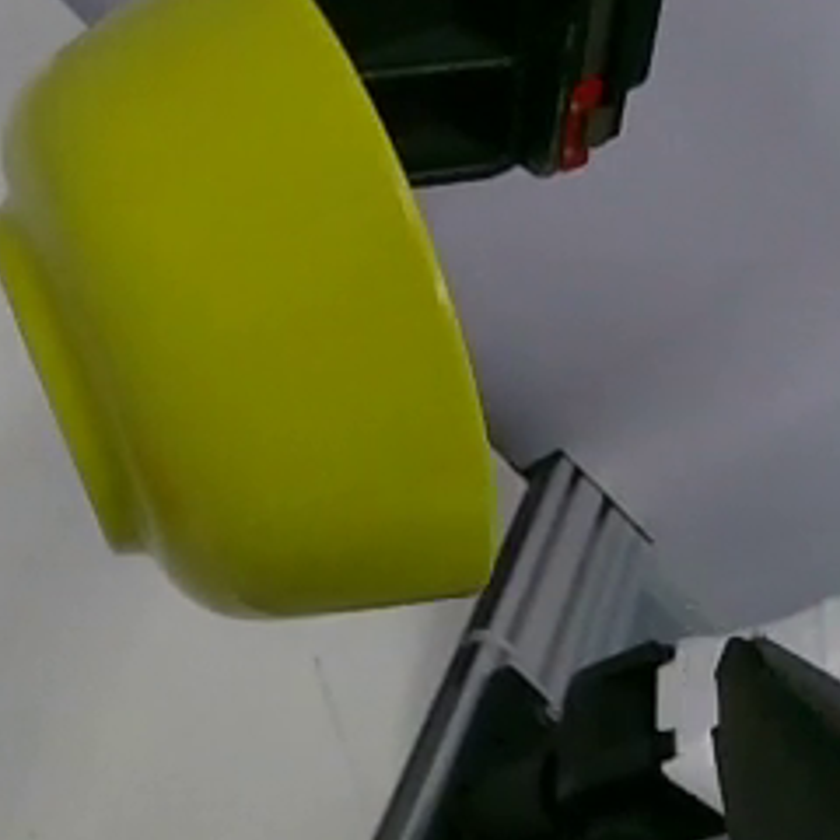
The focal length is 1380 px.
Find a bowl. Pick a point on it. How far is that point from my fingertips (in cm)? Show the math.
Where the fingertips would meet: at (318, 658), depth: about 14.9 cm
Bowl: at (211, 250), depth: about 18.4 cm
Forward = object depth - fingertip depth = 18.4 - 14.9 = 3.5 cm
Right of the fingertips: about -1.6 cm
Down from the fingertips: about -5.1 cm
Distance = sqrt(forward^2 + right^2 + down^2) = sqrt(3.5^2 + (-1.6)^2 + (-5.1)^2) = 6.4 cm
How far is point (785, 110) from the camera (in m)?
0.715
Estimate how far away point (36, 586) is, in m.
0.584
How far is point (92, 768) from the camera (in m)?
0.563
